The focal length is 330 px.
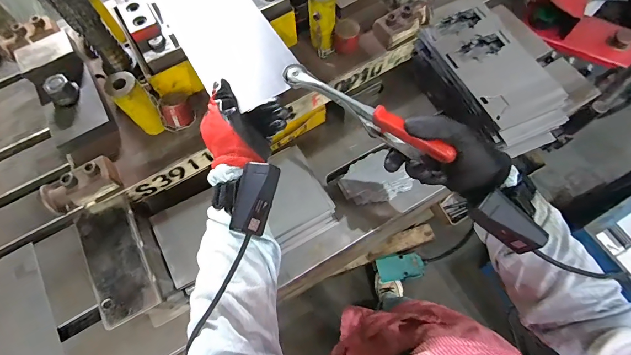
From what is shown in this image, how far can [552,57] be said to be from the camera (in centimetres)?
107.1

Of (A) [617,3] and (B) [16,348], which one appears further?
(A) [617,3]

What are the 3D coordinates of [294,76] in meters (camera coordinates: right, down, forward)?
(-0.025, -0.122, 0.398)

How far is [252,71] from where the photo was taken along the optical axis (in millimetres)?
435

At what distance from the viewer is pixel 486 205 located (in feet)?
0.998

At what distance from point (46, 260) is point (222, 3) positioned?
0.524 metres

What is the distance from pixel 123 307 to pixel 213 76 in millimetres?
312

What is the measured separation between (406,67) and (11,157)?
817mm

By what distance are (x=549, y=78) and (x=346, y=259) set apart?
0.974m

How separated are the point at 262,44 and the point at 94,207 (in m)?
0.326

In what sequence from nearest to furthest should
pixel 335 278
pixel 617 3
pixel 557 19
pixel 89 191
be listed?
pixel 89 191
pixel 557 19
pixel 335 278
pixel 617 3

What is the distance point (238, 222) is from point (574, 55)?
123.5 cm

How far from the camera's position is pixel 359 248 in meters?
1.373

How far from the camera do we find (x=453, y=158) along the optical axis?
0.325m

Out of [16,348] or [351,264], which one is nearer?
[16,348]

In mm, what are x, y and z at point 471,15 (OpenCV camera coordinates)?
(305, -317, 642)

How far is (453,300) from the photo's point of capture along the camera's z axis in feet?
4.490

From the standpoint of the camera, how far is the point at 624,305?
1.054ft

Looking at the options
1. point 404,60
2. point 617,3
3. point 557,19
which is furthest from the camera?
point 617,3

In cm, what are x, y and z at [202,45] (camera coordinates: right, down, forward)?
(-15.5, -18.2, 45.4)

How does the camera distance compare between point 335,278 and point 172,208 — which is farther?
point 335,278

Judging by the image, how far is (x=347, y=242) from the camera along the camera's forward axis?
54.2cm

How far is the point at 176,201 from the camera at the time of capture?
61.4cm
